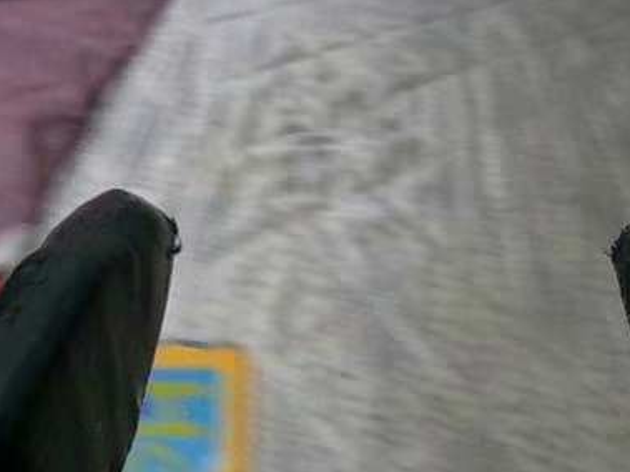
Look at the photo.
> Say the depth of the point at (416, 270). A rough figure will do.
The depth is 557 mm.
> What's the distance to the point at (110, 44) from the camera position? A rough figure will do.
Depth: 659 mm.
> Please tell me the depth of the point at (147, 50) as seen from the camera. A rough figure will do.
About 692 mm from the camera.
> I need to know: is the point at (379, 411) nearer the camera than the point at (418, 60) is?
yes
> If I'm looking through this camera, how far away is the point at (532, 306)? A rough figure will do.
It's about 553 mm away.
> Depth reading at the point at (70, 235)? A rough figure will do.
It's 82 mm away.
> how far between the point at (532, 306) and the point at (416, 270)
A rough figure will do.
Roughly 100 mm.
